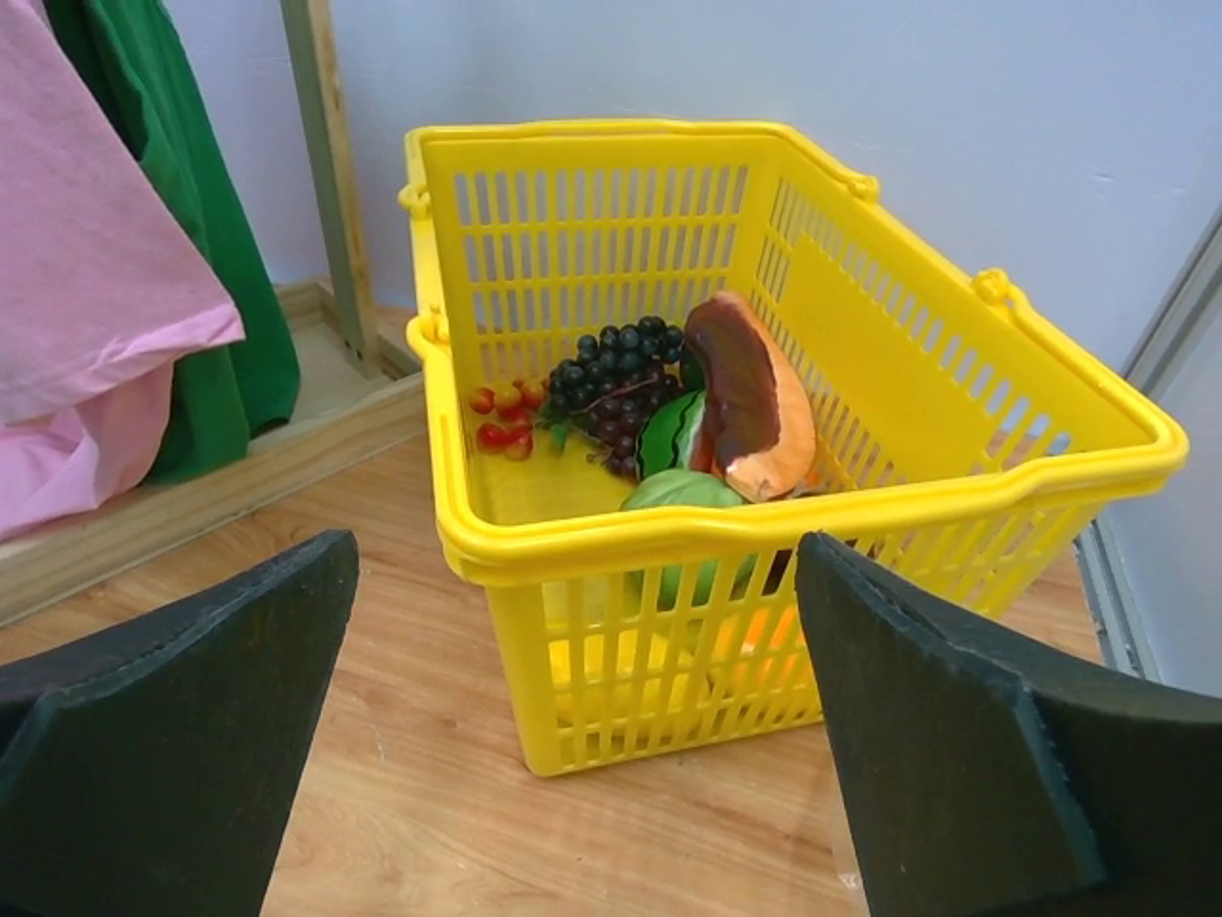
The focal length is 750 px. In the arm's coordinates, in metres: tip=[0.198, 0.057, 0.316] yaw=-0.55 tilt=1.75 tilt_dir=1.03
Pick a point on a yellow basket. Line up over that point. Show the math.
Yellow basket: at (978, 438)
Where the gripper would land: below the picture
Gap right in the picture ≈ 0.228 m
Gap up in the picture ≈ 0.228 m
Picture right, in the arm's axes = (cos(yaw), sin(yaw)) = (cos(-0.55), sin(-0.55)) = (0.853, -0.523)
Picture up, in the arm's axes = (-sin(yaw), cos(yaw)) = (0.523, 0.853)
Move = gap right × picture right + gap up × picture up = 0.228 × (0.853, -0.523) + 0.228 × (0.523, 0.853) = (0.314, 0.075) m
Goal = tip + move = (0.198, 0.057) + (0.314, 0.075) = (0.512, 0.132) m
Length of the move = √(0.314² + 0.075²) = 0.323 m
Already lined up (within 0.02 m)? 0.323 ≥ 0.02, so no
